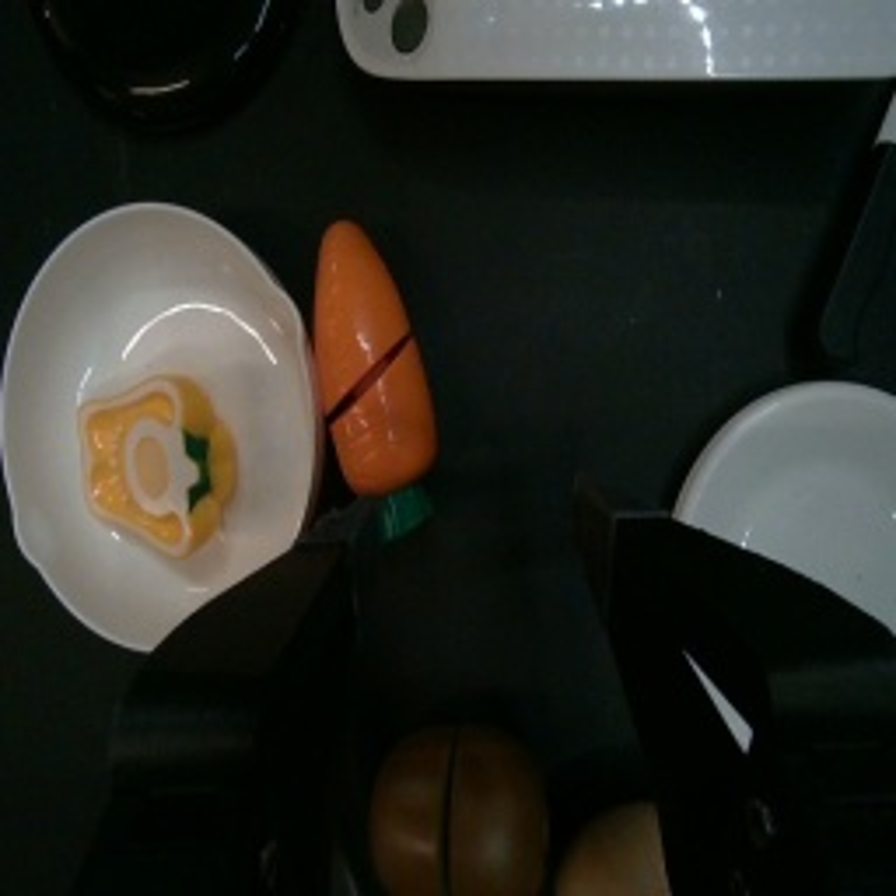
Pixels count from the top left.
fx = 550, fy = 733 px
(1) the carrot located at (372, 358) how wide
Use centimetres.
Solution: 3.3 cm
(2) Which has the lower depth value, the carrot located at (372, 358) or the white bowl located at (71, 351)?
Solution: the carrot
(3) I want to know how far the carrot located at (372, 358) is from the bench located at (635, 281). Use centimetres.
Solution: 10.1 cm
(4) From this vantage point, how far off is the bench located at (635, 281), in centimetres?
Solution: 20.4 cm
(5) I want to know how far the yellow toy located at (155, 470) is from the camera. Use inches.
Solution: 7.6 in
